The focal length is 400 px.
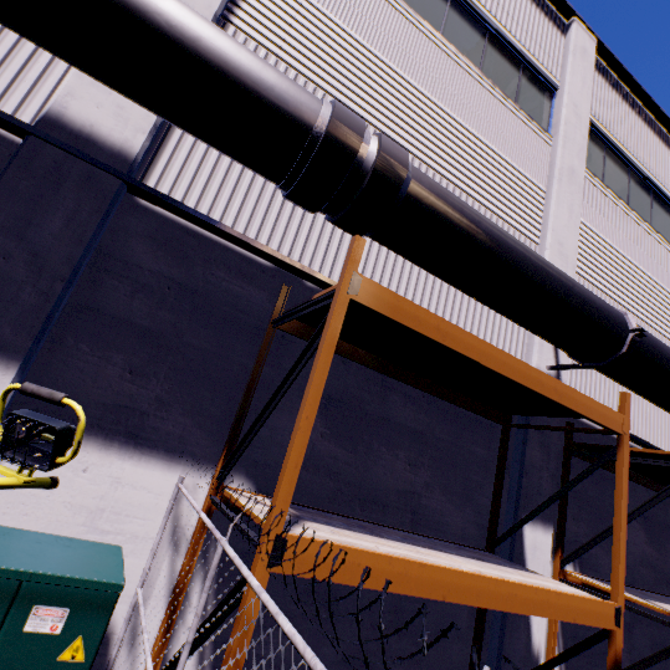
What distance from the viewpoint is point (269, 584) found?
15.6 feet

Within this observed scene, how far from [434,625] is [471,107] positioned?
9004mm

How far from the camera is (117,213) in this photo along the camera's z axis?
4450mm

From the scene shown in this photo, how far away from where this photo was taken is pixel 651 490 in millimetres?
9030

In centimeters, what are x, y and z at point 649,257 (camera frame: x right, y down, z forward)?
(827, -204, 1060)

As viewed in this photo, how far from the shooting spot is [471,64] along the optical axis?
8.06 m

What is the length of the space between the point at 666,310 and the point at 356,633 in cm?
1100

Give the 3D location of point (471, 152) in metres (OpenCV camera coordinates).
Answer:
(2.65, -3.56, 7.67)

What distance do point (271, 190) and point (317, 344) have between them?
2.86m

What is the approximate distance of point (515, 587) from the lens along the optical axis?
13.2ft

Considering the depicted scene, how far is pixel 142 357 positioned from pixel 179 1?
3500mm

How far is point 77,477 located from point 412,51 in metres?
8.46

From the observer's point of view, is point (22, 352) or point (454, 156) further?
point (454, 156)

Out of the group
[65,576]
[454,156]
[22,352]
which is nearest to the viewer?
[65,576]

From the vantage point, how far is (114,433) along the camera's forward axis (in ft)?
13.7

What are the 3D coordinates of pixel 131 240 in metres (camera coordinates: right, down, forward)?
(-2.35, -1.09, 4.49)

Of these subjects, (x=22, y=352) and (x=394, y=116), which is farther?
(x=394, y=116)

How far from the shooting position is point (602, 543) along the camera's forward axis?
7904mm

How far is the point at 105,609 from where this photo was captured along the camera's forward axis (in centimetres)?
297

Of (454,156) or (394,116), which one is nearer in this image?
(394,116)

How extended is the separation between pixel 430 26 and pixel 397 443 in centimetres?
783

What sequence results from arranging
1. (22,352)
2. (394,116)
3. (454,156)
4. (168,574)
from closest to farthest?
(22,352)
(168,574)
(394,116)
(454,156)

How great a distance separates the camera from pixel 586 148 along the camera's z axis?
9409mm
